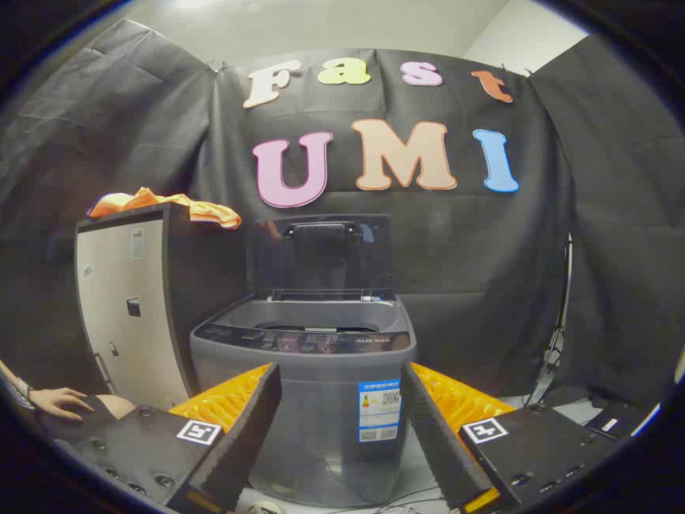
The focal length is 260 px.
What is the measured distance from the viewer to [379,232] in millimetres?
797

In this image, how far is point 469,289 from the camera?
0.770 m

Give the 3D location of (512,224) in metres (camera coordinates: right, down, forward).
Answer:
(0.589, -0.134, 0.747)

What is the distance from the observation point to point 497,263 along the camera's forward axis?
756 mm

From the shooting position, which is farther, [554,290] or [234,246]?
[554,290]

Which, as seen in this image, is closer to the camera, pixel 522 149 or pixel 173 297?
pixel 173 297

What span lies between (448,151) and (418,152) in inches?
4.35

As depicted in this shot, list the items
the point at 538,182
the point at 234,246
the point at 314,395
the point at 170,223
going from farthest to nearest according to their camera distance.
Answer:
the point at 538,182 → the point at 234,246 → the point at 170,223 → the point at 314,395

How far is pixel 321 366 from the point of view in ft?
0.966

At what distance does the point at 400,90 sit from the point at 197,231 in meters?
0.912

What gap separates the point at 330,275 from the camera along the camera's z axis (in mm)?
817

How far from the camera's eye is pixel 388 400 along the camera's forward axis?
0.958ft

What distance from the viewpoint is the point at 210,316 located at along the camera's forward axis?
439 millimetres

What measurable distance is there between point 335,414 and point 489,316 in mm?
701

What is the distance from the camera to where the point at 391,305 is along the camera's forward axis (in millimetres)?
506

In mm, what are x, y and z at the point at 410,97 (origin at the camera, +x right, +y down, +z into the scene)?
(253, -695, 770)

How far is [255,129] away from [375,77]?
0.538 meters

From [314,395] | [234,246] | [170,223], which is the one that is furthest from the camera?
[234,246]

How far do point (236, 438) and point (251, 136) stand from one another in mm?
1040

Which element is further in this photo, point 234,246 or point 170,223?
point 234,246

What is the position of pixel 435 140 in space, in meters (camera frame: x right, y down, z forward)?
(0.320, -0.465, 0.766)

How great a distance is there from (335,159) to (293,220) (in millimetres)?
273

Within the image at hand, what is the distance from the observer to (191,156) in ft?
2.660
